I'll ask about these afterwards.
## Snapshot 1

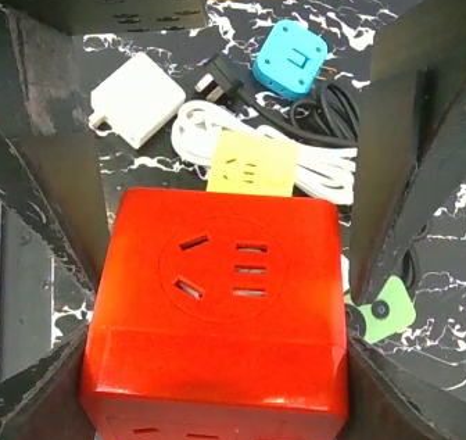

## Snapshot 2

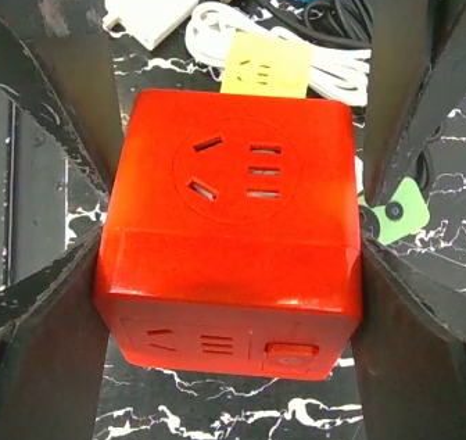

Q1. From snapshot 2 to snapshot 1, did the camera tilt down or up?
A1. Up

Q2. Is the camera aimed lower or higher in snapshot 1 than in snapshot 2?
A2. Higher

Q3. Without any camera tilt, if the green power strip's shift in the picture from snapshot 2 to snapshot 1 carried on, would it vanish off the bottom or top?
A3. Bottom

